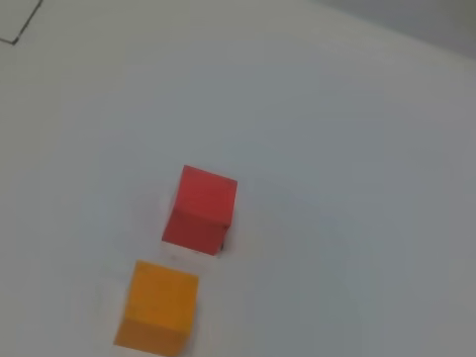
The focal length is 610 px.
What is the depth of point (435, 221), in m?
0.518
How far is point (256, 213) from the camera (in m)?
0.469
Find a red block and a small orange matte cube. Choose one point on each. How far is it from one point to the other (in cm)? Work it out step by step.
Red block: pixel (200, 221), depth ~ 40.5 cm
Small orange matte cube: pixel (162, 298), depth ~ 35.6 cm
Gap across the image ~ 5.2 cm
Depth gap = 40.5 - 35.6 = 4.9 cm
Straight-line distance = sqrt(gap across the image**2 + depth gap**2) = sqrt(5.2**2 + 4.9**2) = 7.1 cm
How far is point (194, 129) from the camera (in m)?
0.504
